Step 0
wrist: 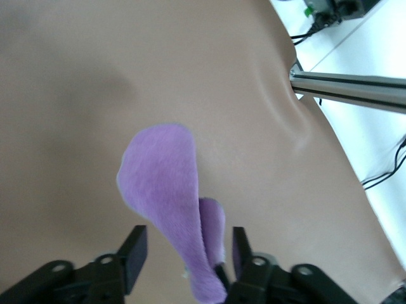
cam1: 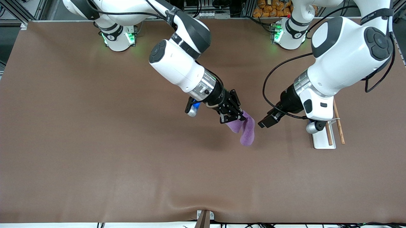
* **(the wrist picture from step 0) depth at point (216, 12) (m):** 0.49
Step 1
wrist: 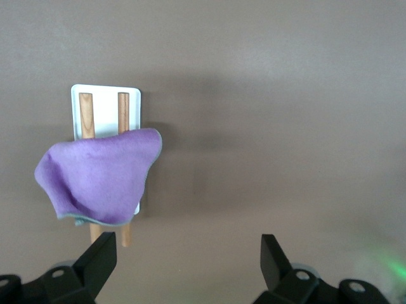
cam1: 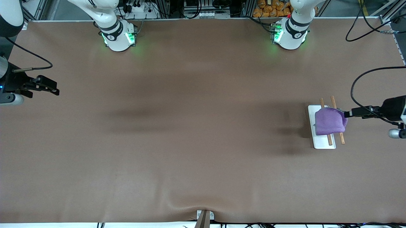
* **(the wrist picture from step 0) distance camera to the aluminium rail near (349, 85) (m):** 0.44
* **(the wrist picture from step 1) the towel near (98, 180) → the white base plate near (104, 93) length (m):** 0.16
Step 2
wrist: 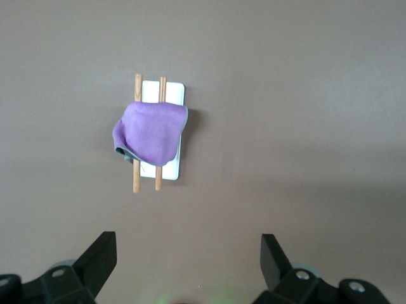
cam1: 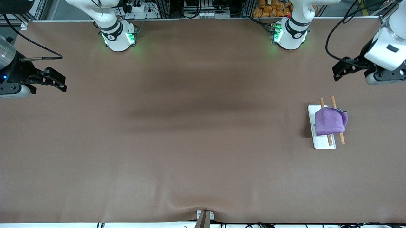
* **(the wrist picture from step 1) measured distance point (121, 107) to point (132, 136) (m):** 0.04
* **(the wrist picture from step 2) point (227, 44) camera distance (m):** 0.57
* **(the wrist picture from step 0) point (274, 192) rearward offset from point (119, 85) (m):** 0.22
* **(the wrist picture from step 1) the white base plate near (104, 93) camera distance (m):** 0.40
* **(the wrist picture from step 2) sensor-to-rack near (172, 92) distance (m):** 0.60
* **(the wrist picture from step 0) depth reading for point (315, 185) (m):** 0.74
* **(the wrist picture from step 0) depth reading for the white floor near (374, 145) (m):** 0.78
